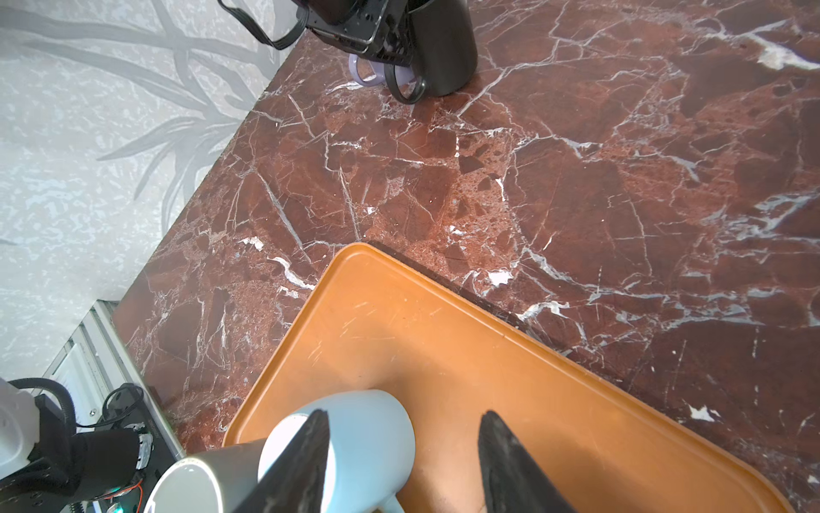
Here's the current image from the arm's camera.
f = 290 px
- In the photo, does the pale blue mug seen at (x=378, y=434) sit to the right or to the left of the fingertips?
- Left
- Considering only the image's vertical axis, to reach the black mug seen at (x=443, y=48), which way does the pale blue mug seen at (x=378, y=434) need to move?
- Up
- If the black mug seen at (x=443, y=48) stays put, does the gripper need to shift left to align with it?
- No
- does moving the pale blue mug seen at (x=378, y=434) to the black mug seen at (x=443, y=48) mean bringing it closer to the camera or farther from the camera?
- Farther
